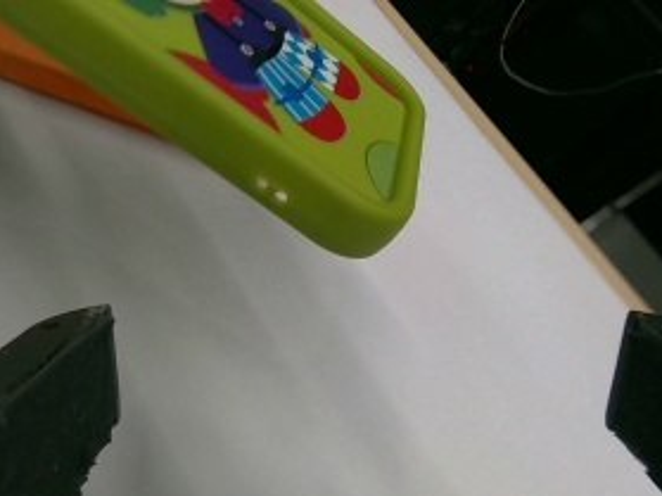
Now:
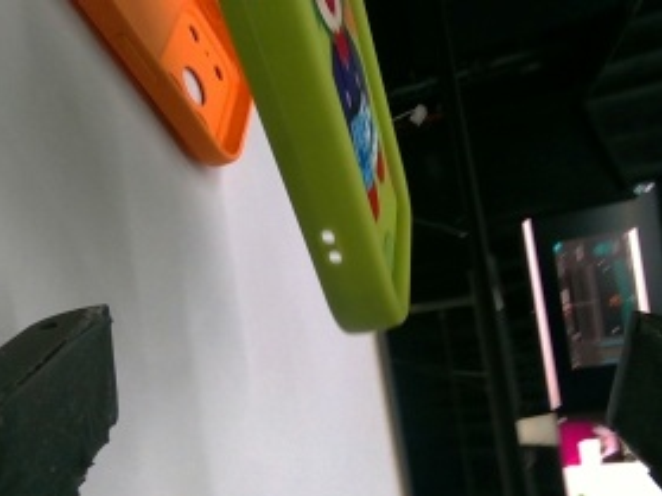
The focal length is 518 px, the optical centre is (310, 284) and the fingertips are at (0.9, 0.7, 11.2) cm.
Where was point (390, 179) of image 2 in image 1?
[379, 88]
